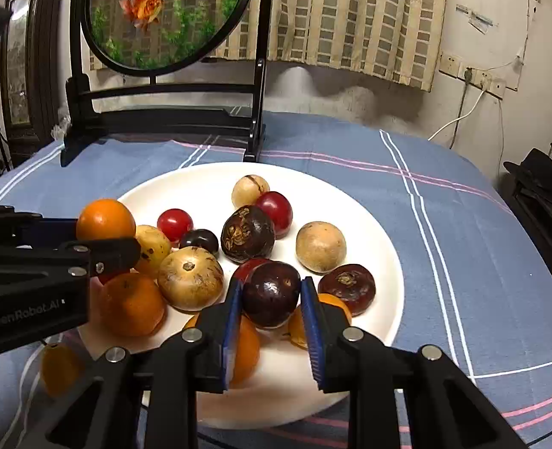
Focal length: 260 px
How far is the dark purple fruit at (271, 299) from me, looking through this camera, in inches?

Depth: 4.1 inches.

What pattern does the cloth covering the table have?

Thin stripes

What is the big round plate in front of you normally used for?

Holding or serving food

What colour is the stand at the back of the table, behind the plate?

Black

